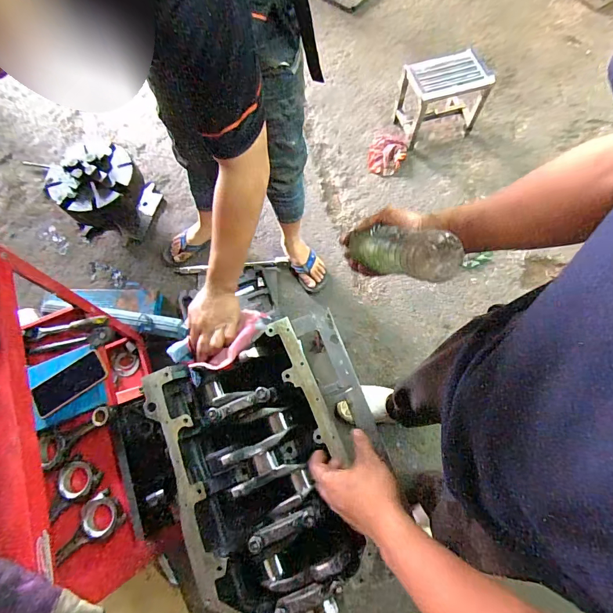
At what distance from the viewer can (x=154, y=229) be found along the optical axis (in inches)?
59.80

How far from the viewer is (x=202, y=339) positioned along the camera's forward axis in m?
0.683

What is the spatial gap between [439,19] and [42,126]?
1990mm

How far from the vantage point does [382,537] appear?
36.8cm

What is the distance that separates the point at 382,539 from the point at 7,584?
487 millimetres

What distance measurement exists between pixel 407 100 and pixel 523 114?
1.712 ft

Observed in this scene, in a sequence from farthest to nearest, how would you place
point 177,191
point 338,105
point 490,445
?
point 338,105 > point 177,191 > point 490,445

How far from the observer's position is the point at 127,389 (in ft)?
3.937

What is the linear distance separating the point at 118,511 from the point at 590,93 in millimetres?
2357

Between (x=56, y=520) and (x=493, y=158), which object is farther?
(x=493, y=158)

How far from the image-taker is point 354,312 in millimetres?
1354

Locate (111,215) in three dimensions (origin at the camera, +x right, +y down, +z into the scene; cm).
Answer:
(-71.2, -33.3, 135.9)

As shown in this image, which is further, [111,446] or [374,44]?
[374,44]

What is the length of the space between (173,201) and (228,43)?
0.948 metres

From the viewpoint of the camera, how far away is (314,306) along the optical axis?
4.472 ft

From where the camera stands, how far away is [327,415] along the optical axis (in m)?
0.631

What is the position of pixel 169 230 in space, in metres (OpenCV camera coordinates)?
(-0.556, -0.310, 1.516)

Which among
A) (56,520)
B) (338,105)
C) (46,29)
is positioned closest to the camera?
(56,520)

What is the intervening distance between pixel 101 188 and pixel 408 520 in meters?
1.358

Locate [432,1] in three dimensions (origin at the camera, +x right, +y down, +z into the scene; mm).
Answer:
(650, -1571, 1920)

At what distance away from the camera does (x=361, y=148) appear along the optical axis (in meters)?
1.628

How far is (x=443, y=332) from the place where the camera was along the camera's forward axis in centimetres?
132.0

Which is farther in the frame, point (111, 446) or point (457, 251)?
point (111, 446)
